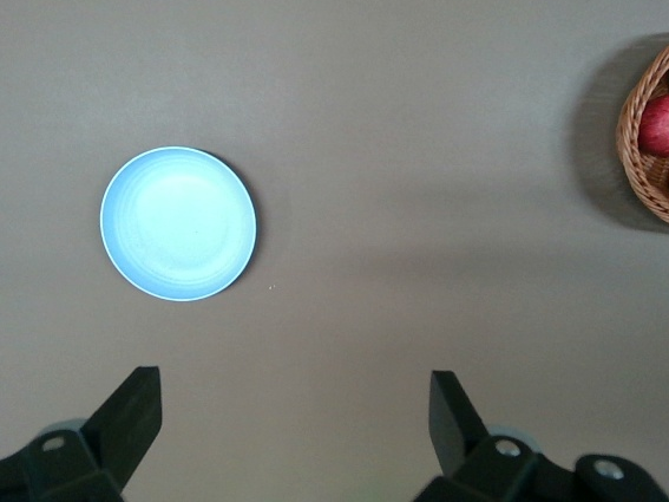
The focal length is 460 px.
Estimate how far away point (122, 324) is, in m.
0.623
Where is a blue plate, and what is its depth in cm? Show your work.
Pixel: (177, 213)
Edges: (100, 223), (255, 223)
Apparent size = 255 − 100 = 155 px
Physical size ≈ 19.8 cm
Depth = focal length × physical size / apparent size = 460 × 19.8 / 155 = 58.8 cm
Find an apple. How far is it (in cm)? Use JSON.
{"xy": [668, 132], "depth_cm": 51.2}
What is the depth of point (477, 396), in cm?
63.8
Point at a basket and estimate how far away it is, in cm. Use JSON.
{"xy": [647, 171], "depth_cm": 57.0}
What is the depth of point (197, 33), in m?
0.565
